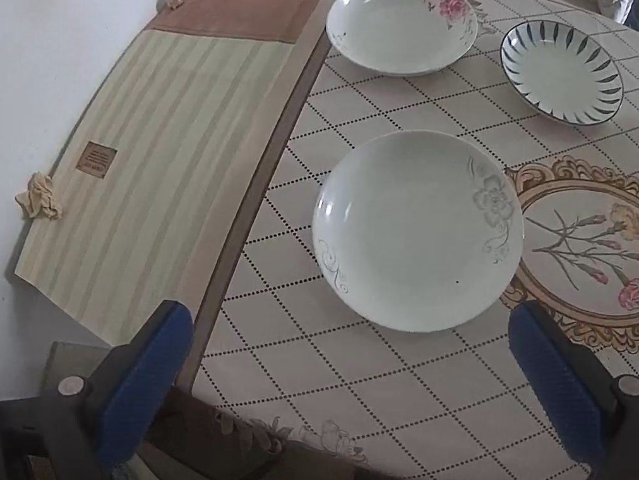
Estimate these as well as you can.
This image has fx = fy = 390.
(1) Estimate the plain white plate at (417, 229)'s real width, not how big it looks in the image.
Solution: 0.211m.
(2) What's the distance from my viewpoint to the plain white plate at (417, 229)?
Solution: 0.397m.
